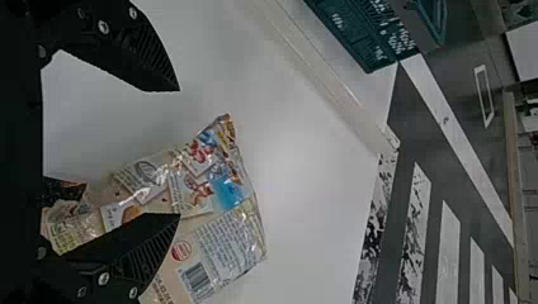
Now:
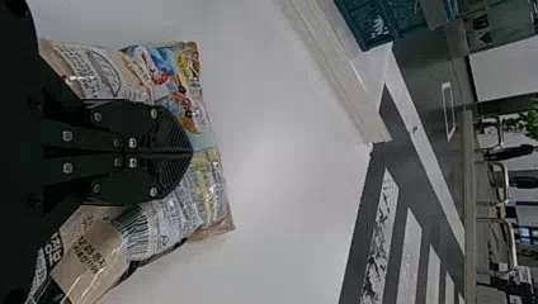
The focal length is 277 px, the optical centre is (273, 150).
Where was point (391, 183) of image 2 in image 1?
[422, 177]
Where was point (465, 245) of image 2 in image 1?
[513, 236]
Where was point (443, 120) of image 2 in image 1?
[479, 106]
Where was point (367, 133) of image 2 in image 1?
[373, 147]
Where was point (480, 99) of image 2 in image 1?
[522, 78]
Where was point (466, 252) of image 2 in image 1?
[515, 245]
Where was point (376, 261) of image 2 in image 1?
[410, 256]
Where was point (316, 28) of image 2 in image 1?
[319, 71]
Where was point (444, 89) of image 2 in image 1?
[478, 73]
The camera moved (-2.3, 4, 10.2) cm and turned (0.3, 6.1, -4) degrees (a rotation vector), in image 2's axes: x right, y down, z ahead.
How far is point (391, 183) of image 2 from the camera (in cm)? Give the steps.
Same point in image 1: (422, 177)
Lens distortion: small
Corrected for the turn = (422, 177) rotated by (-0.3, -6.1, 4) degrees = (384, 186)
Shift in x = 384 − 391 = -7 px, too small to triangulate
Estimated depth ≈ 268.3 cm
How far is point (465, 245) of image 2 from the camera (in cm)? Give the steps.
Same point in image 1: (513, 236)
Lens distortion: small
Corrected for the turn = (513, 236) rotated by (-0.3, -6.1, 4) degrees = (460, 245)
Shift in x = 460 − 465 = -5 px, too small to triangulate
Estimated depth ≈ 536.2 cm
